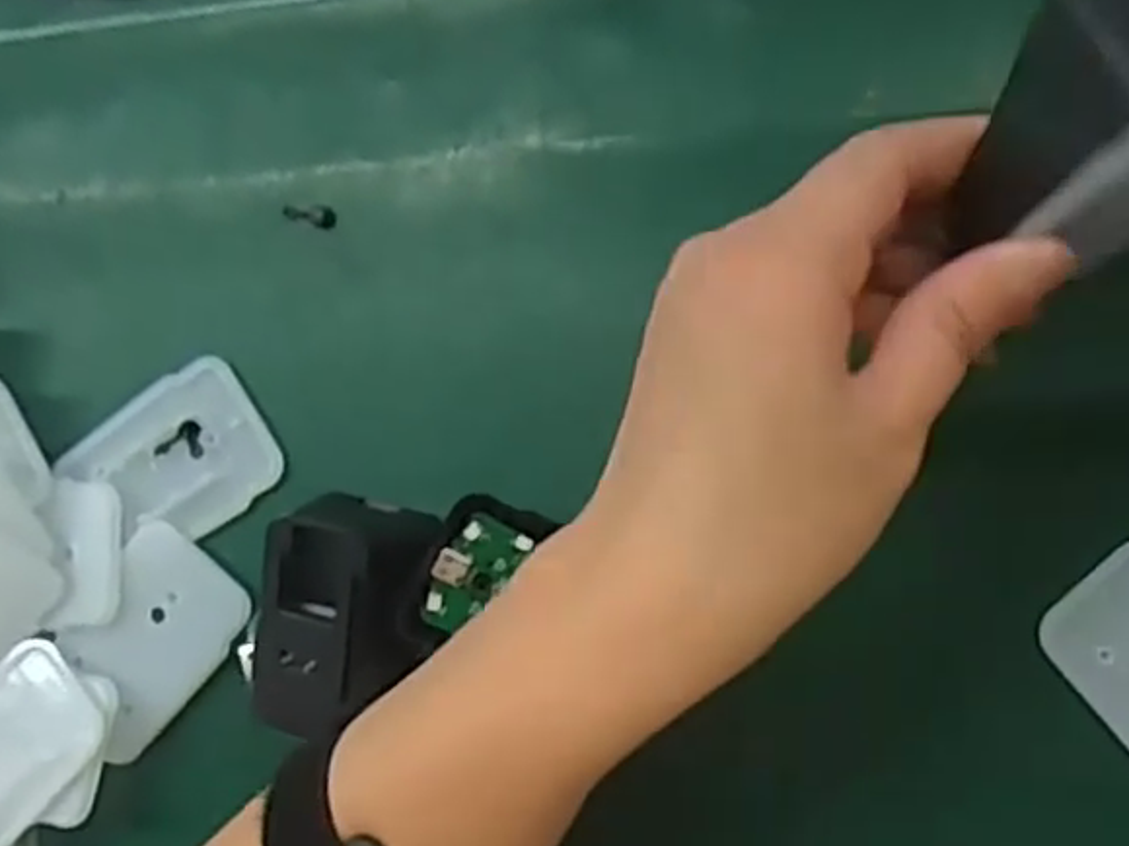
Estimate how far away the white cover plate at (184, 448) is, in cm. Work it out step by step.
Opposite edges: (60, 478), (221, 359)
Physical span ≈ 6.0 cm
Span in pixels = √((221 − 60)² + (478 − 359)²) = 200 px
Focal length ≈ 1180 px
Distance = focal length × physical span / span in pixels = 1180 × 6.0 / 200 = 35.4 cm
